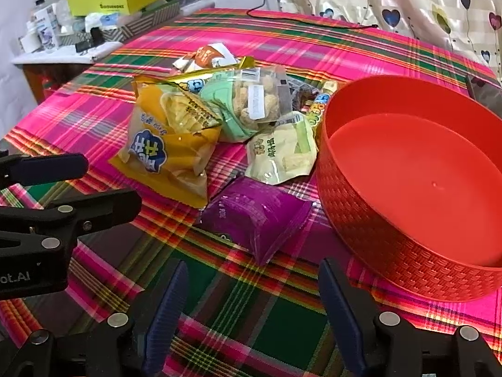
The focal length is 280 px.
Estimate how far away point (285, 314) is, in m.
0.160
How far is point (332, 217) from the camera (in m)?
0.190
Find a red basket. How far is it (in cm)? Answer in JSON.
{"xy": [428, 268], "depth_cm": 12.9}
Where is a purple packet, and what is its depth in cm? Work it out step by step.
Pixel: (255, 217)
Endpoints: (219, 192), (290, 236)
Size in the image = sqrt((290 - 219)^2 + (236 - 192)^2) = 84 px
True size ≈ 5.4 cm
Distance from the camera = focal length * true size / size in the image = 280 * 5.4 / 84 = 18.0 cm
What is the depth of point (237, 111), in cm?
22.7
